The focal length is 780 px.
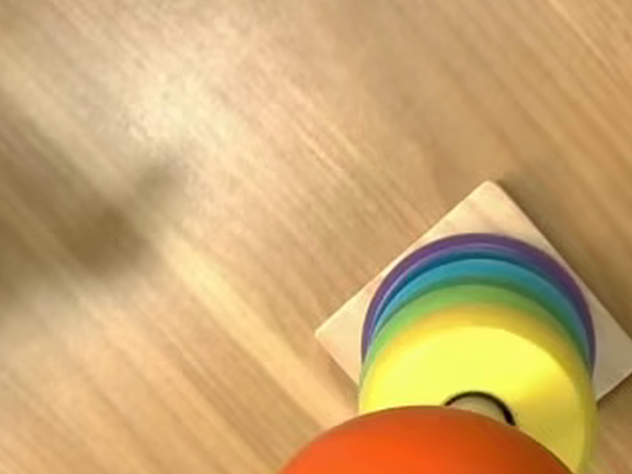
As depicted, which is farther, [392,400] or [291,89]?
[291,89]

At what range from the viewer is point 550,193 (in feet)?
0.916

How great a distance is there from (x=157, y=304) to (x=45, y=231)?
0.169ft

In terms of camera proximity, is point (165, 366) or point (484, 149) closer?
point (484, 149)

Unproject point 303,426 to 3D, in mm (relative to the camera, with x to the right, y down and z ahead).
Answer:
(-5, 74, 300)

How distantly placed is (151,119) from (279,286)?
0.078m

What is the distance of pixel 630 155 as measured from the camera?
0.273 m

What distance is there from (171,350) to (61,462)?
0.219ft

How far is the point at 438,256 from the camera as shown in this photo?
0.241 metres

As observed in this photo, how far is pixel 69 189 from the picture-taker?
1.038ft

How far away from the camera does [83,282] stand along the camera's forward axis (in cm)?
31.6

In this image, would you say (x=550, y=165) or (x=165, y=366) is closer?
(x=550, y=165)

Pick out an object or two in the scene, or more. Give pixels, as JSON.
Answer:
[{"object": "yellow ring", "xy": [490, 362]}, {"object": "peg", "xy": [482, 406]}]

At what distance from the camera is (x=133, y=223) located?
311 mm

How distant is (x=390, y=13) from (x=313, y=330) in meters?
0.119

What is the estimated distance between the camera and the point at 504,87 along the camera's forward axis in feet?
0.925

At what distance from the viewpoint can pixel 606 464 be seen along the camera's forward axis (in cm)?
27.7

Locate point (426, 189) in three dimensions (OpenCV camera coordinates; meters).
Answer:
(0.041, -0.017, 0.289)
